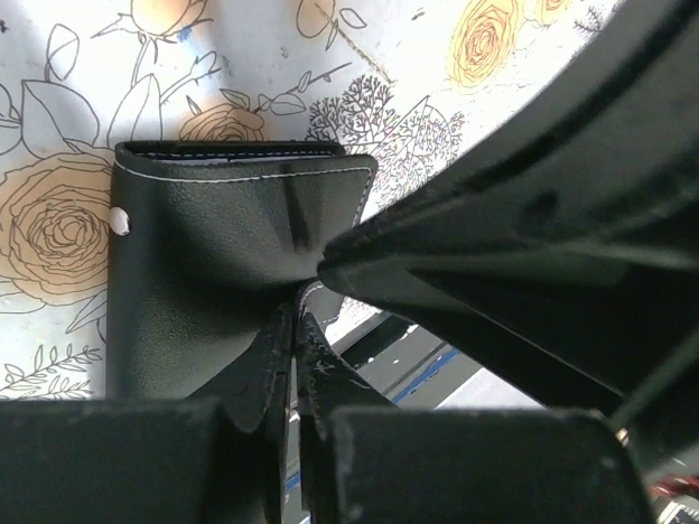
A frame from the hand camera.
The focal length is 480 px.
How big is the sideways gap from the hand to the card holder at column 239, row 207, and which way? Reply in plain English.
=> About 0.5 in left.
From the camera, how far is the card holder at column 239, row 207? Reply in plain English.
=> It's 4.6 in away.
